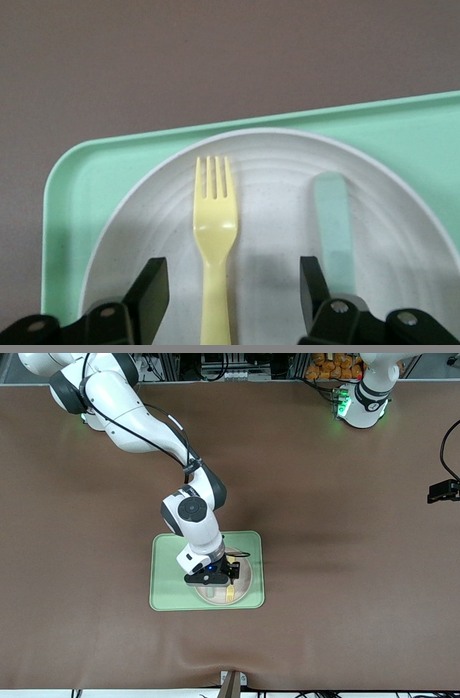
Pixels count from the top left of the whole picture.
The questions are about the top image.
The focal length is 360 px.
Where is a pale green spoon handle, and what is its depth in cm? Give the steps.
Location: (333, 225)
Edges: (329, 172), (339, 291)
Size in pixels = sqrt((339 - 329)^2 + (291 - 172)^2) = 119 px
Actual size ≈ 6.1 cm
Depth = focal length * actual size / size in pixels = 360 * 6.1 / 119 = 18.5 cm
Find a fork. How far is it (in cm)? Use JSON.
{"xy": [215, 225], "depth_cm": 20.2}
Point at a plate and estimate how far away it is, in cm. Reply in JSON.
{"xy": [274, 187], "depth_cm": 20.7}
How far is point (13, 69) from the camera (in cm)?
26.6
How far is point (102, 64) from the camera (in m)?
0.253
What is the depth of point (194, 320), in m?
0.200
